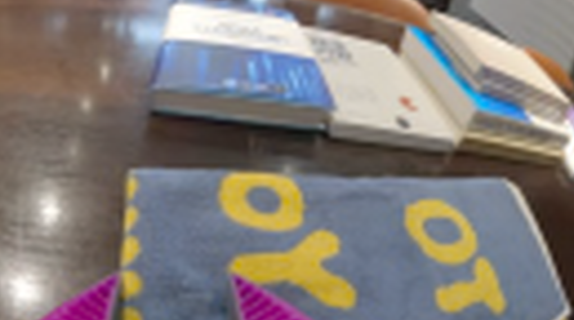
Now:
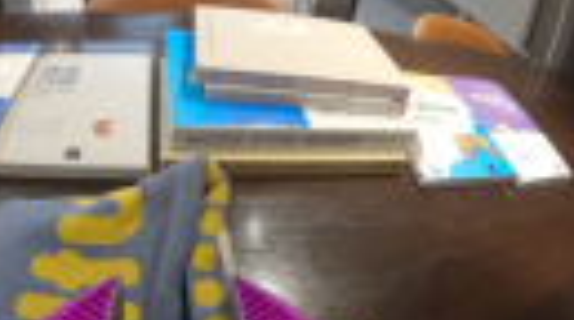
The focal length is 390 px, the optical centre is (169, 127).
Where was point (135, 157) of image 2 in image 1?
[446, 132]
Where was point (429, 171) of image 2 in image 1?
[571, 168]
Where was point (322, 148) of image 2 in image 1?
[532, 141]
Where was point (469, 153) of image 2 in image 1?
out of view
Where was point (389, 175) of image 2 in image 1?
[553, 168]
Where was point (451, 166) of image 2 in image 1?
out of view
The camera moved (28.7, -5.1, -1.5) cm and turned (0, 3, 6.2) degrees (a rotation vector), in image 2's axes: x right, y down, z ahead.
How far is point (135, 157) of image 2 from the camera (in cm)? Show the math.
Same point in image 1: (446, 132)
Lens distortion: too large to triangulate
Estimated depth ≈ 34.4 cm
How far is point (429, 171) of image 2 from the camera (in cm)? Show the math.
Same point in image 1: (571, 168)
Lens distortion: too large to triangulate
Estimated depth ≈ 35.2 cm
